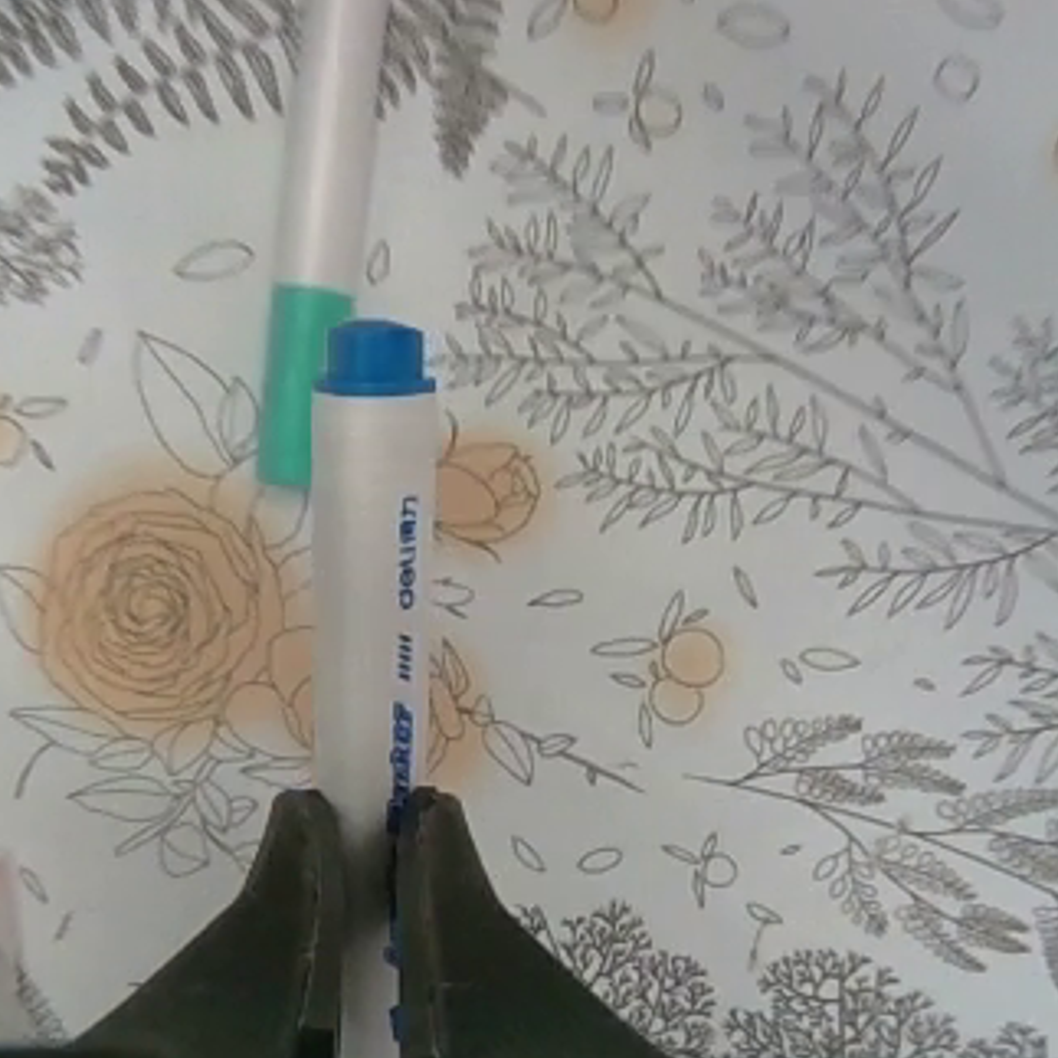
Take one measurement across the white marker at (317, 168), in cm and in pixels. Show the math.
Physical span ≈ 1.3 cm
Edge pixels: (286, 165), (370, 174)
Span in pixels = √((370 - 286)² + (174 - 165)²) = 84 px
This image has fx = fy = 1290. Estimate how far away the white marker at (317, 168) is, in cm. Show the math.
Distance = focal length × physical span / span in pixels = 1290 × 1.3 / 84 = 20.0 cm
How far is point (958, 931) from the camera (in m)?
0.216
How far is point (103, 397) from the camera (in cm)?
21.0
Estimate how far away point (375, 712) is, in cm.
13.4
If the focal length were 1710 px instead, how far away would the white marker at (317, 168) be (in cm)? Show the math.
Distance = focal length × physical span / span in pixels = 1710 × 1.3 / 84 = 26.5 cm
